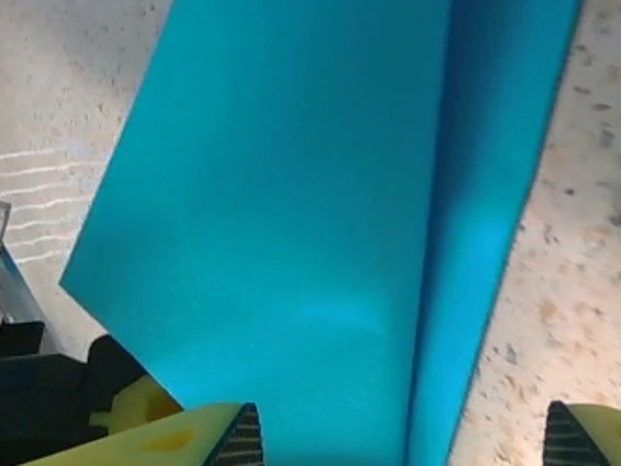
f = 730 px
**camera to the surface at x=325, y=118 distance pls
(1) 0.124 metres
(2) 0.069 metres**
1

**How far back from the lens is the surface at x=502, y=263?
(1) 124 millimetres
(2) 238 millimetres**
1

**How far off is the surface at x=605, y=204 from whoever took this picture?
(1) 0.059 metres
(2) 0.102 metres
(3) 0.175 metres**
2

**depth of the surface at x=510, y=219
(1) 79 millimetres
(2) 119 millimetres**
2

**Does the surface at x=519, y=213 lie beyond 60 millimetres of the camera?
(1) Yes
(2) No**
1

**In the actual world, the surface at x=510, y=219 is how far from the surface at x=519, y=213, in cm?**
0.2 centimetres

